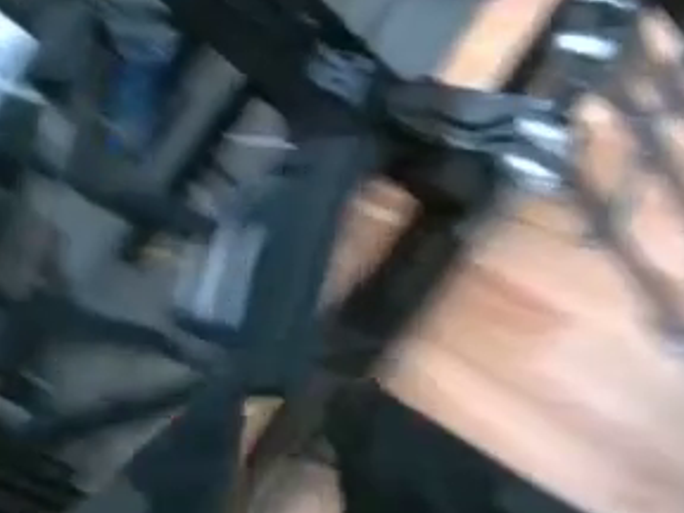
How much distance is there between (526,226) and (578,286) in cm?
7.2

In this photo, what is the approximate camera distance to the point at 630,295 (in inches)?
18.90

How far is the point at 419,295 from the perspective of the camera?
1.962 feet

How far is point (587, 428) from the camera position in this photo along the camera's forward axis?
0.452 m

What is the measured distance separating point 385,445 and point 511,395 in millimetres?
431

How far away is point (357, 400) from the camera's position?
9.8 centimetres

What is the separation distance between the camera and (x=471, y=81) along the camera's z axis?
2.258 ft

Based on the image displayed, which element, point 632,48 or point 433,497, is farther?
point 632,48

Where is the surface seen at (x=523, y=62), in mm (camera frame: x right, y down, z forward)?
(142, -155, 651)

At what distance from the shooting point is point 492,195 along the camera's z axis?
0.608 metres

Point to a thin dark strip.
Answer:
(245, 466)

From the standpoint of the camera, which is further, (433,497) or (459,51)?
(459,51)

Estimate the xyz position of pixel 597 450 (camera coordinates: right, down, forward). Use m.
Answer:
(0.136, 0.105, 0.442)

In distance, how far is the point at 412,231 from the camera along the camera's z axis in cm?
63.3

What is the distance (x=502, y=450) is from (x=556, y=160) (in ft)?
0.921

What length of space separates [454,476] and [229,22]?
461 millimetres

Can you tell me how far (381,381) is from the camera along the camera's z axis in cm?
58.4

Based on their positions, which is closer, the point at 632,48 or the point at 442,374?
the point at 632,48
